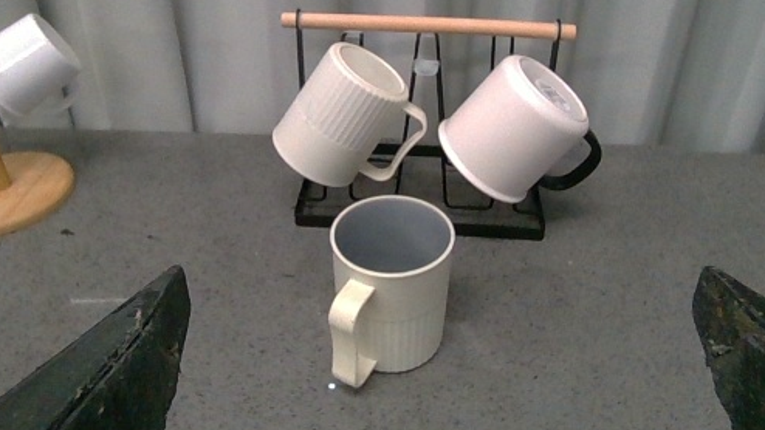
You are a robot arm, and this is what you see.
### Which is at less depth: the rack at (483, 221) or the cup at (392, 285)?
The cup.

